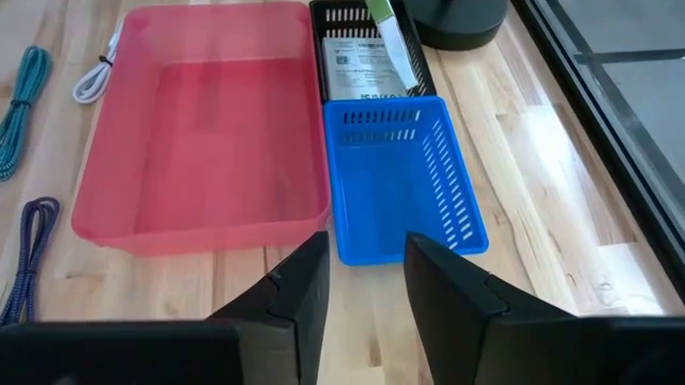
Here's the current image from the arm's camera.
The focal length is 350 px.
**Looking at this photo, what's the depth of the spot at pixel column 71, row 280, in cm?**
Somewhere near 28.6 centimetres.

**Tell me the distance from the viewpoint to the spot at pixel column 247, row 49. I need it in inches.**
The depth is 15.9 inches.

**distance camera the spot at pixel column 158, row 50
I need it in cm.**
Approximately 38.5 centimetres.

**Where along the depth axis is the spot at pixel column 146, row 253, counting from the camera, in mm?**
Somewhere near 290 millimetres.

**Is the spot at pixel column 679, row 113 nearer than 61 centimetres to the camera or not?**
nope

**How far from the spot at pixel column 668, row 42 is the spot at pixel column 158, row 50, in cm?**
Estimated: 238.3 centimetres.

